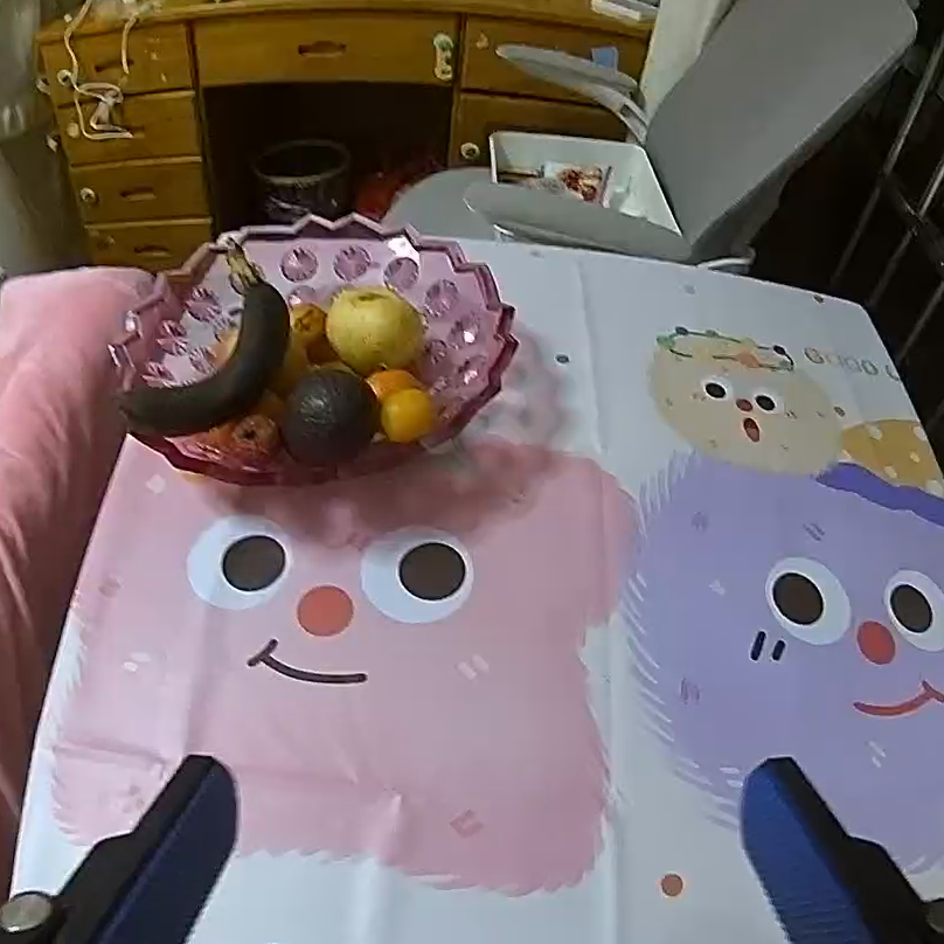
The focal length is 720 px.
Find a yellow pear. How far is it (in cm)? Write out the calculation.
Location: (373, 330)
Edge pixels: (328, 338), (423, 319)
Apparent size = √((423 − 328)² + (338 − 319)²) = 97 px
Real size ≈ 6.8 cm
Depth = focal length × real size ÷ apparent size = 720 × 6.8 ÷ 97 = 50.5 cm
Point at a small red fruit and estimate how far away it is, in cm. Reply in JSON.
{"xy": [256, 432], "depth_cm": 41.7}
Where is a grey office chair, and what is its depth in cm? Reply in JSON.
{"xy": [720, 111], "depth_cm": 75.8}
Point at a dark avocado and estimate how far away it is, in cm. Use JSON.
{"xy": [326, 417], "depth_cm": 39.0}
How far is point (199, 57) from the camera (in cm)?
100.3
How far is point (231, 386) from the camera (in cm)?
41.0
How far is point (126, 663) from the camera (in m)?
0.396
